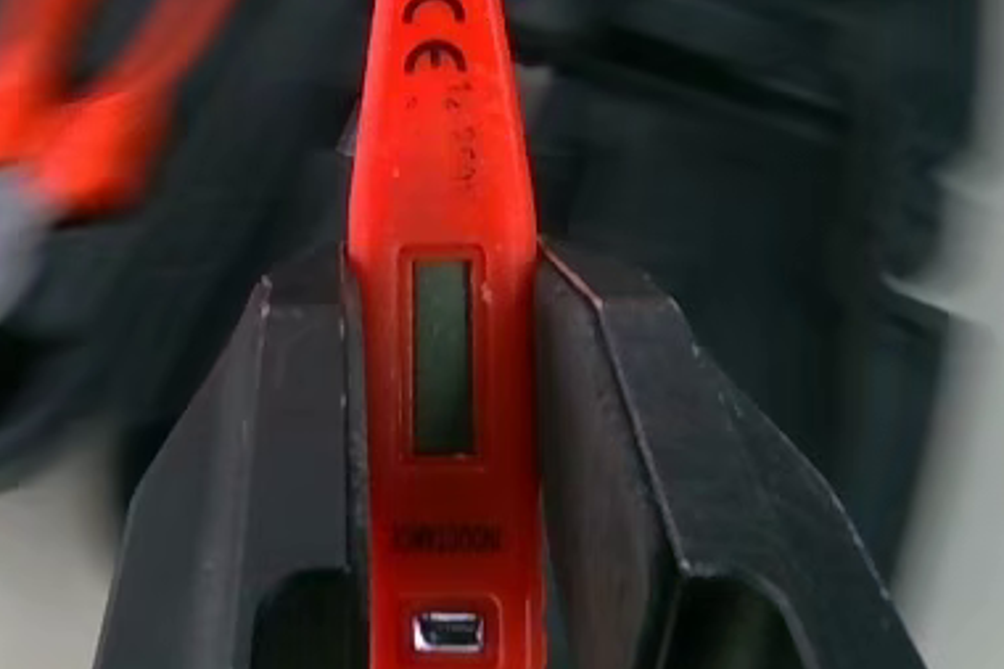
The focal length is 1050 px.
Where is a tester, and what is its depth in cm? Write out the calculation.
Position in the image: (408, 112)
Opposite edges: (347, 209), (532, 204)
Span in the image = √((532 - 347)² + (209 - 204)²) = 185 px
Physical span ≈ 1.6 cm
Depth = focal length × physical span / span in the image = 1050 × 1.6 / 185 = 9.1 cm
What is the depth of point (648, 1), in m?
0.24
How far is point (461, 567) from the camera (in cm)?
8.7
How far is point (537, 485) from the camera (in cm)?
8.8
